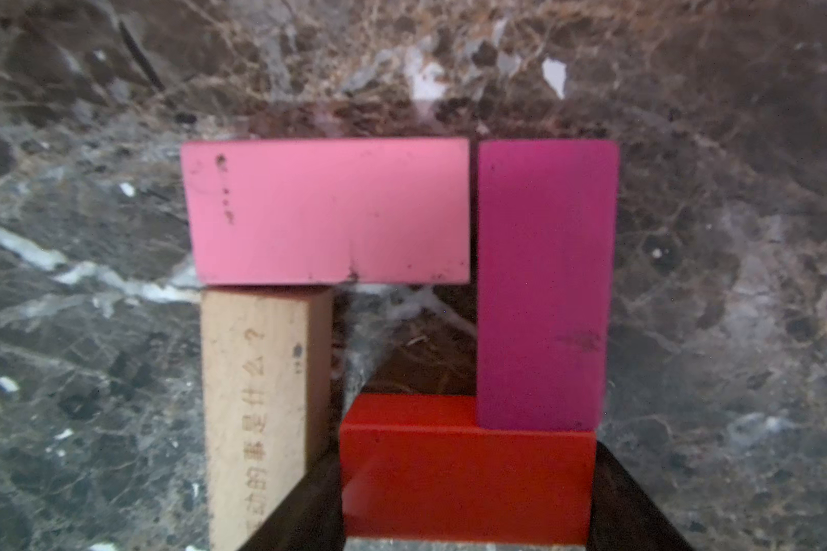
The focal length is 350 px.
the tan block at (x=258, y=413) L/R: left
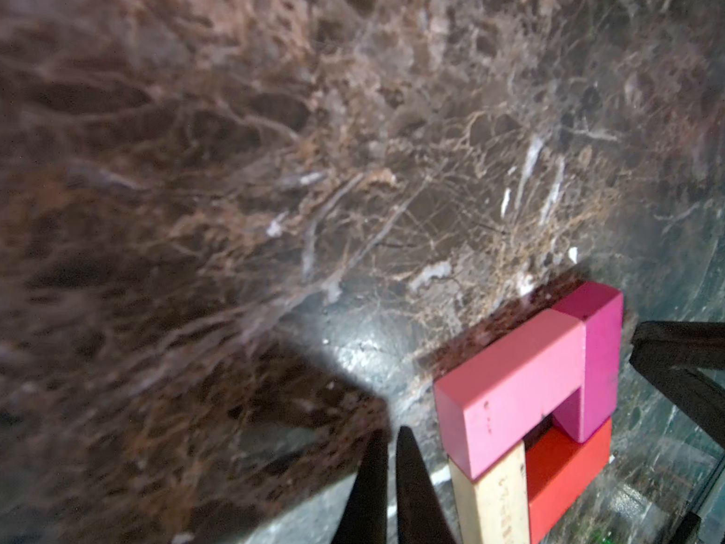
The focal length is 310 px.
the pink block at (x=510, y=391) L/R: right
